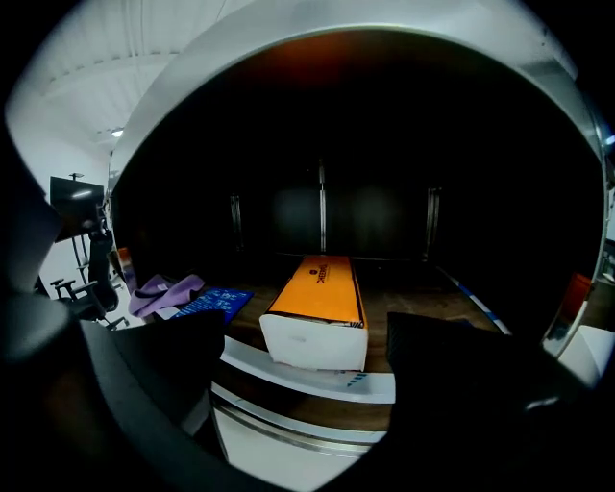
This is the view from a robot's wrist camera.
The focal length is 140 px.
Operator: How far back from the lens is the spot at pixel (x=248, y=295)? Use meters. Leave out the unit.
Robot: 0.256
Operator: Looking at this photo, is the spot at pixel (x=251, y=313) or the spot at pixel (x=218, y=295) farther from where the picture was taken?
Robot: spot at pixel (x=218, y=295)
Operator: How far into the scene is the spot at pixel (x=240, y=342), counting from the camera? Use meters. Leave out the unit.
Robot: 0.153
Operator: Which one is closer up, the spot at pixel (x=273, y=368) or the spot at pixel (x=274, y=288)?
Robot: spot at pixel (x=273, y=368)
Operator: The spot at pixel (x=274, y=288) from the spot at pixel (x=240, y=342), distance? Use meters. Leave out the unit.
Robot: 0.145
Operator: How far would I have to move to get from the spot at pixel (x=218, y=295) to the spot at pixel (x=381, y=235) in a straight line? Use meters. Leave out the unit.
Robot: 0.474
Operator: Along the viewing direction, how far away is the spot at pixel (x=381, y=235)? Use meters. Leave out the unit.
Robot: 0.441
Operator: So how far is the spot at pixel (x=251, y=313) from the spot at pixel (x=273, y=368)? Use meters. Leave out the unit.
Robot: 0.107
